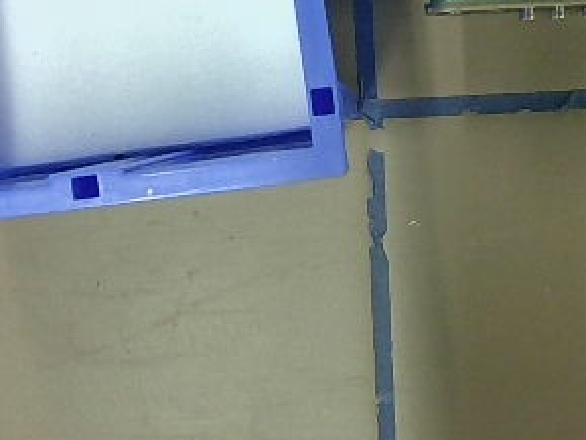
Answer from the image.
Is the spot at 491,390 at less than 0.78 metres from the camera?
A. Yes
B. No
A. Yes
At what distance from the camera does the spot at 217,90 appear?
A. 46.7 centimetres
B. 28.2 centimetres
A. 46.7 centimetres
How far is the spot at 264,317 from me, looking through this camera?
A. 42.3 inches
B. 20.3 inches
B. 20.3 inches
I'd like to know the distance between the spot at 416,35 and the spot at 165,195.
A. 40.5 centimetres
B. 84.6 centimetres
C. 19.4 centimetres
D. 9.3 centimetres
C. 19.4 centimetres
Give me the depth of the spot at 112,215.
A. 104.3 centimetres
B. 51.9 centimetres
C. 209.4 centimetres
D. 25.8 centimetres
B. 51.9 centimetres
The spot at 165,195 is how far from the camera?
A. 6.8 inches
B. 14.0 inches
B. 14.0 inches
